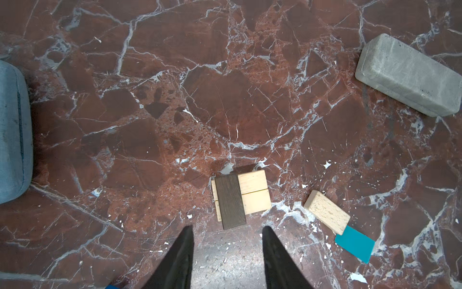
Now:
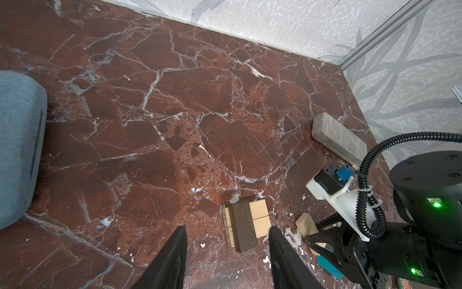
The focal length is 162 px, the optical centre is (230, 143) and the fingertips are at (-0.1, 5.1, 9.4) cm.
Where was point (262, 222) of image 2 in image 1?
[259, 196]
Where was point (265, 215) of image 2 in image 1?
[263, 188]
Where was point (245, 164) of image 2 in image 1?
[243, 128]
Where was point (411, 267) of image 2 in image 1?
out of view
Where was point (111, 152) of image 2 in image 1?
[92, 126]
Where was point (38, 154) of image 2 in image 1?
[28, 136]
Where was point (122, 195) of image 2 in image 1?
[107, 168]
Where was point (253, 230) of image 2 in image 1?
[241, 207]
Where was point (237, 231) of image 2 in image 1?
[221, 207]
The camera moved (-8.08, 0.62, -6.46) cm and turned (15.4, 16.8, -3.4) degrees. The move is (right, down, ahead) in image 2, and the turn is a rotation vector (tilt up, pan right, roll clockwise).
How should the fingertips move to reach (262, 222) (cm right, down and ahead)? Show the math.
Same point in image 1: (259, 196)
Lens distortion: small
Corrected for the turn = (259, 196) rotated by (-15.4, -16.8, 3.4) degrees = (206, 250)
Disparity in x = 206 - 262 = -56 px
Pixels from centre = 206 - 230 = -24 px
Depth = (focal length * move right - pixels from centre * move ahead) / disparity = (162 * (-8.08) - (-24) * (-6.46)) / (-56) = (-1308.96 - 155.04) / (-56) = -1464 / (-56) = 26.1 cm
Right of the camera ~ 5.2 cm
Down from the camera ~ 11.9 cm
From the fingertips = (right, down, depth) - fingertips = (5.2, 11.9, 26.1) - (-0.1, 5.1, 9.4) = (5.3, 6.8, 16.7) cm
Between the fingers? no
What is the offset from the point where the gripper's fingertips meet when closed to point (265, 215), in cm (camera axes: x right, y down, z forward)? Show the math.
Same point in image 1: (263, 188)
Lens distortion: small
Corrected for the turn = (263, 188) rotated by (-15.4, -16.8, 3.4) degrees = (211, 240)
Disparity in x = 211 - 265 = -54 px
Pixels from centre = 211 - 230 = -19 px
Depth = (focal length * move right - pixels from centre * move ahead) / disparity = (162 * (-8.08) - (-19) * (-6.46)) / (-54) = (-1308.96 - 122.74) / (-54) = -1431.7 / (-54) = 26.5 cm
Right of the camera ~ 5.7 cm
Down from the camera ~ 10.9 cm
From the fingertips = (right, down, depth) - fingertips = (5.7, 10.9, 26.5) - (-0.1, 5.1, 9.4) = (5.8, 5.8, 17.1) cm
Between the fingers? no
